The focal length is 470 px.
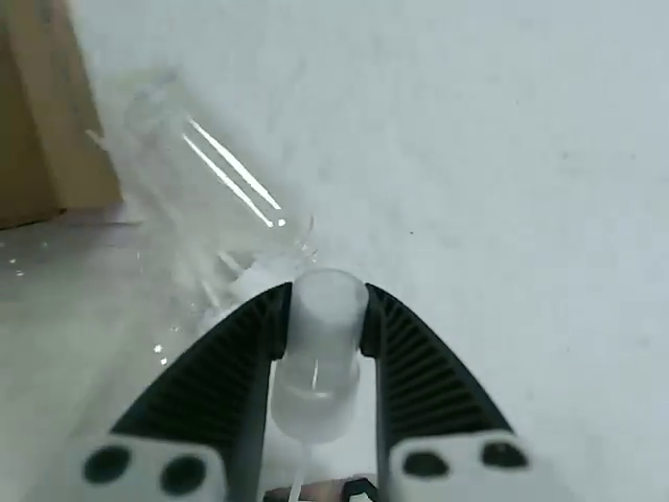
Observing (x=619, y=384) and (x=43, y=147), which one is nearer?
(x=43, y=147)

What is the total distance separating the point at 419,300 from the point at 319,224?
0.07 meters

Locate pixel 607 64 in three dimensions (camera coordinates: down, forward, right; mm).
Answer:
(-94, 238, 131)

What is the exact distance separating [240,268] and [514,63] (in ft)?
0.58

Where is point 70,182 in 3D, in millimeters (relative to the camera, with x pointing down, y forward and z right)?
(-31, 215, -125)

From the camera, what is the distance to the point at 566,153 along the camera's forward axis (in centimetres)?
24.6

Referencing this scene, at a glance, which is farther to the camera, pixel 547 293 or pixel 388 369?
pixel 547 293

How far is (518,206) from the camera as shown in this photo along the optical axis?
251 mm

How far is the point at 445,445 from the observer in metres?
0.08

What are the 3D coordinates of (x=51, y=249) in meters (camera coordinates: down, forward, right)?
(-0.001, 0.261, -0.163)

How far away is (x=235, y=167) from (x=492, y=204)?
13.9 centimetres

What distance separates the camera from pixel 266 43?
24.3 cm

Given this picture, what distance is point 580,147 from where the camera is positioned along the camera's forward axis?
9.66 inches

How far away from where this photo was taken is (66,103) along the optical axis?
8.87 inches

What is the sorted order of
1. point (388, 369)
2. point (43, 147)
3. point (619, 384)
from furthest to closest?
1. point (619, 384)
2. point (43, 147)
3. point (388, 369)

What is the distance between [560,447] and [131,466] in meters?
0.27

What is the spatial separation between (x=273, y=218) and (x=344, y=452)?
0.470 feet

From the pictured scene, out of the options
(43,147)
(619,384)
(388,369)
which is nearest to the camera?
(388,369)

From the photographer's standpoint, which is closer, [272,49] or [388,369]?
[388,369]

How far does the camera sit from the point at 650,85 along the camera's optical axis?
0.784ft

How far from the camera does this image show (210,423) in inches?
3.42

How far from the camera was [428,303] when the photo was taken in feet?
0.86

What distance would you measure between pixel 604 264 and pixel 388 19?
17.2cm
